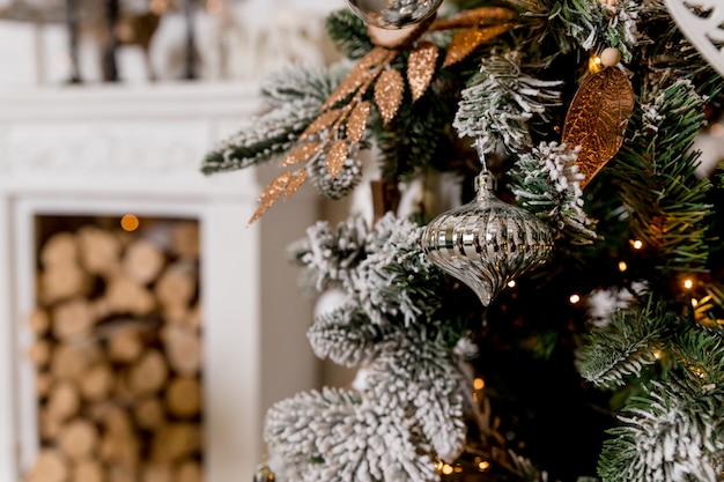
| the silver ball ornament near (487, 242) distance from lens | 27.1 inches |
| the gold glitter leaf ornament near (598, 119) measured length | 3.1 inches |
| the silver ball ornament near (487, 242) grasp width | 3.1 inches |
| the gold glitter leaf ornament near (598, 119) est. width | 1.5 inches |
